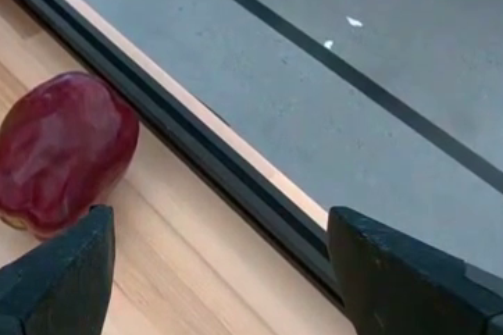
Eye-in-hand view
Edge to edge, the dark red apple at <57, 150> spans 63 mm.
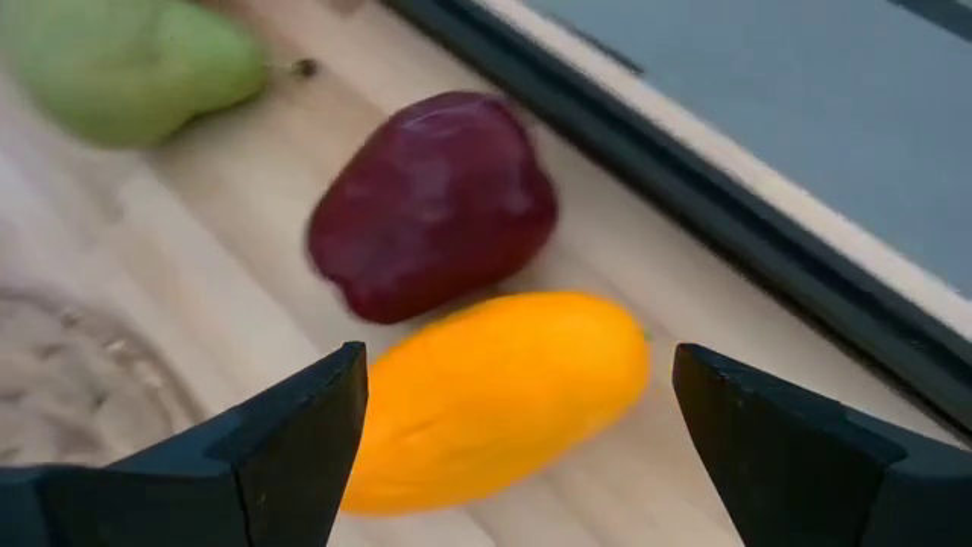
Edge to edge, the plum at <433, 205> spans 78 mm.
